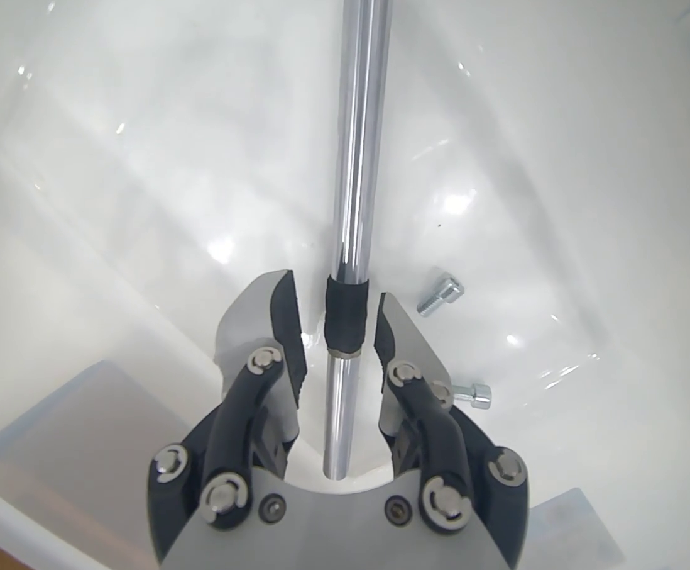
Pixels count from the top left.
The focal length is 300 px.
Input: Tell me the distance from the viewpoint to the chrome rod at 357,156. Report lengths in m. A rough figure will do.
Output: 0.11
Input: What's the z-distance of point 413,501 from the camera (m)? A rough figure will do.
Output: 0.06
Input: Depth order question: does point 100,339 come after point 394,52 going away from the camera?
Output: Yes.
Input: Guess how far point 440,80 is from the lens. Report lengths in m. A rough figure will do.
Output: 0.11
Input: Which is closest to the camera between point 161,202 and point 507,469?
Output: point 507,469
